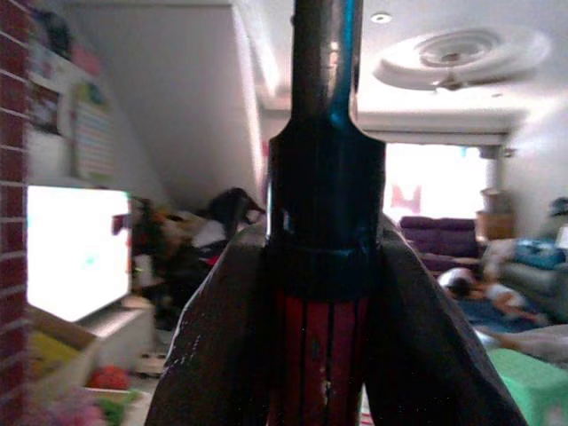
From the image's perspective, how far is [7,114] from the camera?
44.3cm

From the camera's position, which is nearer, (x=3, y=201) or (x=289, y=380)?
(x=289, y=380)

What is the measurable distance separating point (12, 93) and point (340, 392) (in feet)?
1.802

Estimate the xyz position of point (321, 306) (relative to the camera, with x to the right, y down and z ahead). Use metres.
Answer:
(0.006, 0.017, 0.065)

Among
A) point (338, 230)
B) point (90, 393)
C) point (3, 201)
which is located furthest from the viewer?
point (90, 393)

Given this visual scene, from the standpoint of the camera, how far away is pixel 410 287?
0.210 feet

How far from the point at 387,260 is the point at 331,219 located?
1.6cm

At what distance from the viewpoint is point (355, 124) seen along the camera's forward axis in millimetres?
64

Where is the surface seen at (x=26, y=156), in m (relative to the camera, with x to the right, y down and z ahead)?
(-0.345, -0.074, 0.475)

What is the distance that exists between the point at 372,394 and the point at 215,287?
0.037 metres

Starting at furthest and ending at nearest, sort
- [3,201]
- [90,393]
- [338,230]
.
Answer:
[90,393], [3,201], [338,230]

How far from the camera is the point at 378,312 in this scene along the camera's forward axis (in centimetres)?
6.7

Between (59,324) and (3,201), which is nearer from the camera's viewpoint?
(3,201)

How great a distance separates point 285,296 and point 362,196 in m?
0.023

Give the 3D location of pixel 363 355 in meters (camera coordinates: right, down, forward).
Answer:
(0.015, 0.028, 0.069)

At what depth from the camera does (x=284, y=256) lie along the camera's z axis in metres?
0.067

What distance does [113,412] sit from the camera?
0.899m

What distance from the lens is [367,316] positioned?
0.224 ft

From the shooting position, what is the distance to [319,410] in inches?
2.74

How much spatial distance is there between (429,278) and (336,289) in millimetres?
18

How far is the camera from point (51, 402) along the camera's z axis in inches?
31.49

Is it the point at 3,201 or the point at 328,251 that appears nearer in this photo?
the point at 328,251
